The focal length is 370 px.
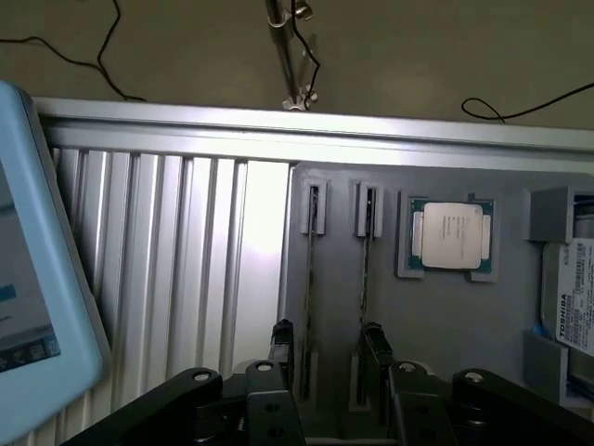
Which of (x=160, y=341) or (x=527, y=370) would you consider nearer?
(x=527, y=370)

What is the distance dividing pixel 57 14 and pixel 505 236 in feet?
4.90

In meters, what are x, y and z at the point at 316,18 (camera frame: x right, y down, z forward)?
(0.062, -0.653, 1.133)

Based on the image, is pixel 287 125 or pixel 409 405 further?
pixel 287 125

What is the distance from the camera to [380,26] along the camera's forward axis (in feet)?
3.69

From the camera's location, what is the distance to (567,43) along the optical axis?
109.9cm

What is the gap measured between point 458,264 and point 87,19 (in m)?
1.42

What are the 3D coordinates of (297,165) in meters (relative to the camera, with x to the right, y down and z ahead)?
(0.001, -0.043, 0.255)

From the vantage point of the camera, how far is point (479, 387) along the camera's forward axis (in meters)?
0.09

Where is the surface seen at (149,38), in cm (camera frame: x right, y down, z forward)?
(-47.1, -60.7, 116.4)

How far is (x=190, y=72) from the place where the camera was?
115.4cm

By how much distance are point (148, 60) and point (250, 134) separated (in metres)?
1.10

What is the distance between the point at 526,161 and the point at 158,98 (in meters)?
1.15

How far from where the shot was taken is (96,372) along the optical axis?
0.757 feet

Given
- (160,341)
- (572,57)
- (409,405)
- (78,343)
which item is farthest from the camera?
(572,57)

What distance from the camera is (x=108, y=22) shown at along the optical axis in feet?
3.85

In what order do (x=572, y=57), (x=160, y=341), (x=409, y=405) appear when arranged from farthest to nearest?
(x=572, y=57) > (x=160, y=341) > (x=409, y=405)

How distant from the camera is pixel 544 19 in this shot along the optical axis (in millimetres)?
1105

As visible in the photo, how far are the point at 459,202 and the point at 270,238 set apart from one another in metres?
0.13

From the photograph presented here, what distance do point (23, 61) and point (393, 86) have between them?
119.8 centimetres

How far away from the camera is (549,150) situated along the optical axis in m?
0.25

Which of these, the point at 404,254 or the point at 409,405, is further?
the point at 404,254

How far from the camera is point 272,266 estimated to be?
26.0 cm
